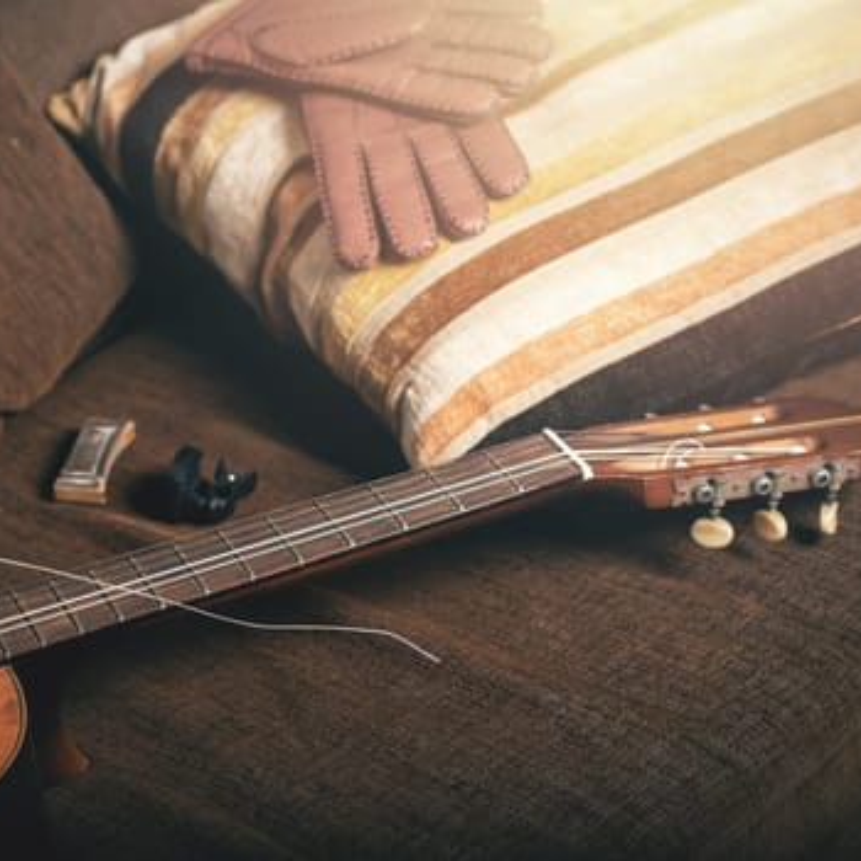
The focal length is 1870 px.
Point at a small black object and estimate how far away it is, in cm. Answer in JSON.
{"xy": [202, 490], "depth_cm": 107.5}
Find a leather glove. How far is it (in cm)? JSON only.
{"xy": [404, 175], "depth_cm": 108.7}
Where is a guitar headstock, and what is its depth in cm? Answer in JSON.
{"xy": [736, 458], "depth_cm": 99.9}
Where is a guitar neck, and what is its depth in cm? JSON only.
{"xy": [175, 574], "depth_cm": 95.5}
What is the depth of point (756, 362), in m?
1.064
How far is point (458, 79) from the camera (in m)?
1.112
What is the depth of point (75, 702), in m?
0.970
